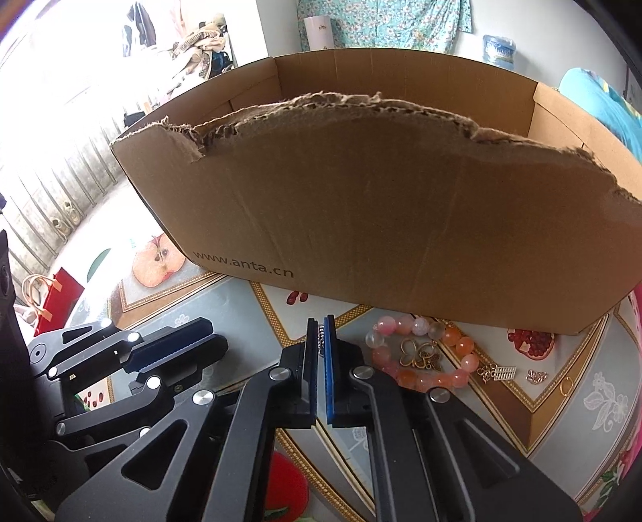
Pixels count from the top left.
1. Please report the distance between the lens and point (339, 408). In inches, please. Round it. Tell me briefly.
The distance between the lens and point (339, 408) is 3 in.
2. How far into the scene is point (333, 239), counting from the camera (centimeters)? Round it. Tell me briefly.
The camera is separated from point (333, 239) by 10 cm.
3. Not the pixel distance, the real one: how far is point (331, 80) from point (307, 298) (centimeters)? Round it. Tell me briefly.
Point (331, 80) and point (307, 298) are 23 cm apart.
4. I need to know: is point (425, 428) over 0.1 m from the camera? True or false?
false
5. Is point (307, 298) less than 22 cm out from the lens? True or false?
true
